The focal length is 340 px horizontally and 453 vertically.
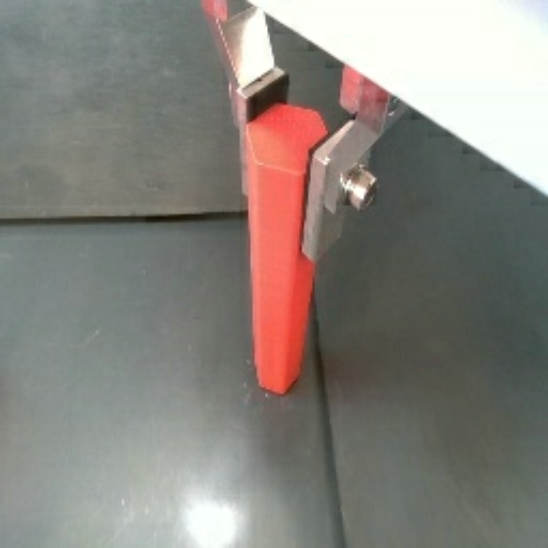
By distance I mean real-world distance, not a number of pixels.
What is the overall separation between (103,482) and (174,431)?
4.8cm

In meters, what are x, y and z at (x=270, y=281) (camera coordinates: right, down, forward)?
(0.001, 0.002, 0.155)

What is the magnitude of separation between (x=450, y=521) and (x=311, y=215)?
0.12 meters

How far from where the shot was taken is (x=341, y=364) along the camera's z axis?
223mm

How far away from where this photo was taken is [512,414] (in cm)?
14.9

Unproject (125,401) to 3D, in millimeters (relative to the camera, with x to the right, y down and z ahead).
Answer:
(-100, 66, 234)

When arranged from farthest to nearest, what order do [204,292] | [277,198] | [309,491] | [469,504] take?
[204,292] > [309,491] > [469,504] > [277,198]

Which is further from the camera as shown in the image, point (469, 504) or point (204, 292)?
point (204, 292)

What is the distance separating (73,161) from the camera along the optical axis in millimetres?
299

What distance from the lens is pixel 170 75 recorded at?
0.29 metres

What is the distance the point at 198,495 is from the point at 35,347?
0.15m

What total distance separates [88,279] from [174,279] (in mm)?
73

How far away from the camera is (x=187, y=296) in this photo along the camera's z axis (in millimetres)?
275

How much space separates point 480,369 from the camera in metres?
0.16

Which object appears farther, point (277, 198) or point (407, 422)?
point (407, 422)

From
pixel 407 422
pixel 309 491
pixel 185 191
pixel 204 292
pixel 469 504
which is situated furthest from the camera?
pixel 185 191

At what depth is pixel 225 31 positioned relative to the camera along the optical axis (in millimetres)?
116

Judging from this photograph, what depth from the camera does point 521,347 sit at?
0.505 feet

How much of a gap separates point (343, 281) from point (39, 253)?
0.870 ft

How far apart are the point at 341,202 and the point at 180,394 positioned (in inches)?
6.70

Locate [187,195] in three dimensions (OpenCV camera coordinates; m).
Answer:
(-0.073, -0.055, 0.306)

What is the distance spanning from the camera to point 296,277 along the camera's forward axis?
0.504ft

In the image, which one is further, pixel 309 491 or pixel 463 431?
pixel 309 491
